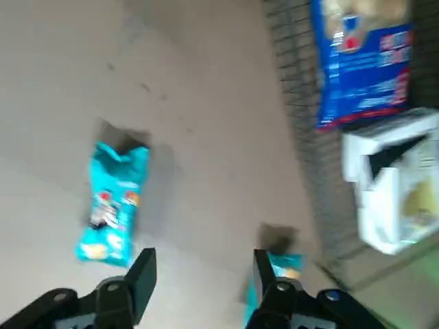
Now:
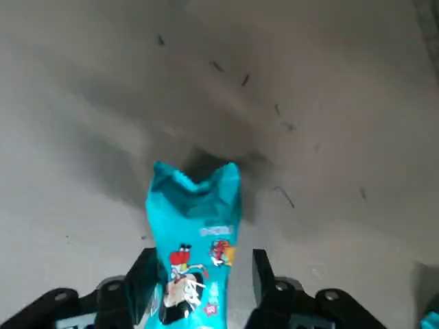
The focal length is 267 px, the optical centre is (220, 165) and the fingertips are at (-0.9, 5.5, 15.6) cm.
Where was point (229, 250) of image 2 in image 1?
[135, 197]
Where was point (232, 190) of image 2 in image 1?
[143, 164]
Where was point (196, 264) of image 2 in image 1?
[115, 202]
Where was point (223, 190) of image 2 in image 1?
[137, 163]
